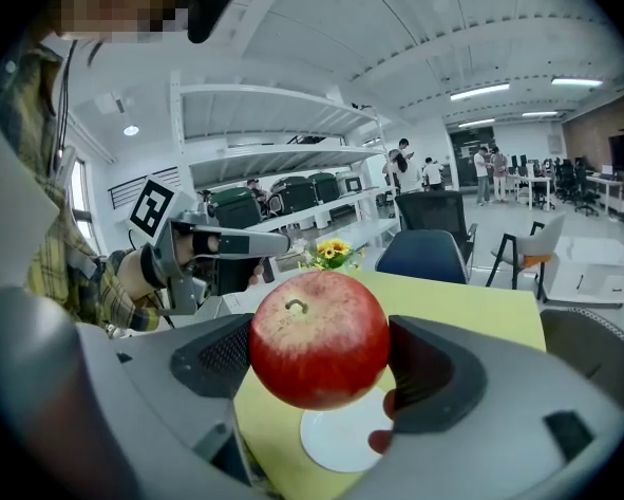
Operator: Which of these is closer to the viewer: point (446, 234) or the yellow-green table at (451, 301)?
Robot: The yellow-green table at (451, 301)
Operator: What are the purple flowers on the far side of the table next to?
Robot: The flowers are yellow, not purple, and they are near a dark blue chair.
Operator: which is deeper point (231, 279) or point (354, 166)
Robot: Point (354, 166)
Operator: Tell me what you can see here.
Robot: My gripper is holding a red apple over a white plate on a yellow-green table, with yellow flowers, chairs, metal shelves and several people in the room beyond.
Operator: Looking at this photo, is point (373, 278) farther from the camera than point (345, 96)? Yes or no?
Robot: No
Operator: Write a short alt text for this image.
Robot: A gripper holds a red apple above a table in a large, bright workspace.
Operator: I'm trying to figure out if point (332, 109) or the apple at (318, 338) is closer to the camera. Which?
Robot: The apple at (318, 338)
